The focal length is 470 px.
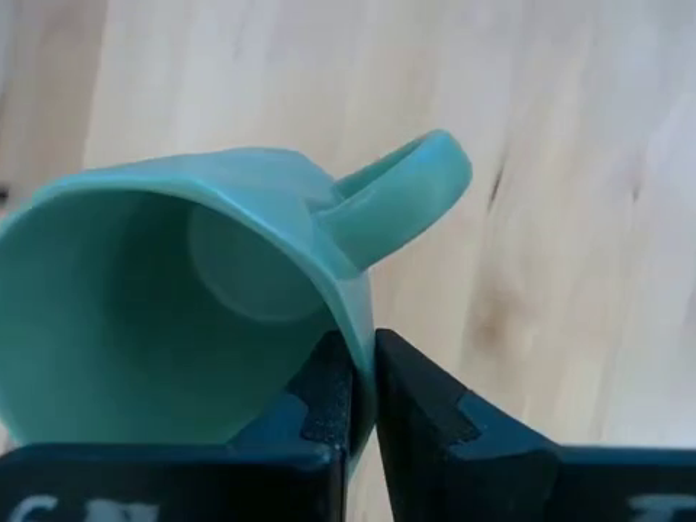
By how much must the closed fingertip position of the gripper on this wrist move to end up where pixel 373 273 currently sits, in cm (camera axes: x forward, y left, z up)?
(17.0, -1.2, 1.3)

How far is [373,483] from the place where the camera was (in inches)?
11.23

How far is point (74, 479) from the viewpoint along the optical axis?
33 millimetres

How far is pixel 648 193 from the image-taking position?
0.302m

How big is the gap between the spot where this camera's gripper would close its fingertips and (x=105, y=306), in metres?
0.071

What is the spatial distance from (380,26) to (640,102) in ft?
0.544

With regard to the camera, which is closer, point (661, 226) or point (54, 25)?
point (54, 25)

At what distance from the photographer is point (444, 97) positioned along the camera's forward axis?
28.0cm

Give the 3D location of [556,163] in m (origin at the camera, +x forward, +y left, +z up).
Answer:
(0.292, -0.125, 0.059)

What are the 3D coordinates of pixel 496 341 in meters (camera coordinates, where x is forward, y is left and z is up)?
(0.293, -0.090, -0.049)

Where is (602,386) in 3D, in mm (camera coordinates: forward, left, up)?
(305, -159, -79)

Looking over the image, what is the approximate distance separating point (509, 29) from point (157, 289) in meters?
0.256

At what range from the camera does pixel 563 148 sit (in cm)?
29.2

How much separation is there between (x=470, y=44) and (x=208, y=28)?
0.498 feet

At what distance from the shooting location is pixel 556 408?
0.301 meters

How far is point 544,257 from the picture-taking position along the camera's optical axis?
294 millimetres

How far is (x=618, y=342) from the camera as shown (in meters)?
0.305

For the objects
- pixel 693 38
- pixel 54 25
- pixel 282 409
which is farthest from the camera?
pixel 693 38

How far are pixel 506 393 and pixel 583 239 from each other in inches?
4.15

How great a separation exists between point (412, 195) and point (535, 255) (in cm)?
21.7

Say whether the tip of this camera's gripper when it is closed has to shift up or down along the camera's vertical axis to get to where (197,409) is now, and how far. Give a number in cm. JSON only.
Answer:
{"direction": "down", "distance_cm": 2.2}

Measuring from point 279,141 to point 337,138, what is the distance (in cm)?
3.3

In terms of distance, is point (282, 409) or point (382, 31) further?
point (382, 31)

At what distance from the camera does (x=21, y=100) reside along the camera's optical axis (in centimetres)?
24.5

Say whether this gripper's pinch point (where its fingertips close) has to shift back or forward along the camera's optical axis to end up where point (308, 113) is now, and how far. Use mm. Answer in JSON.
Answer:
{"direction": "forward", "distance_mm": 159}

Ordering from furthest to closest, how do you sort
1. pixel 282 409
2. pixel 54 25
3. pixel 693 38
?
1. pixel 693 38
2. pixel 54 25
3. pixel 282 409
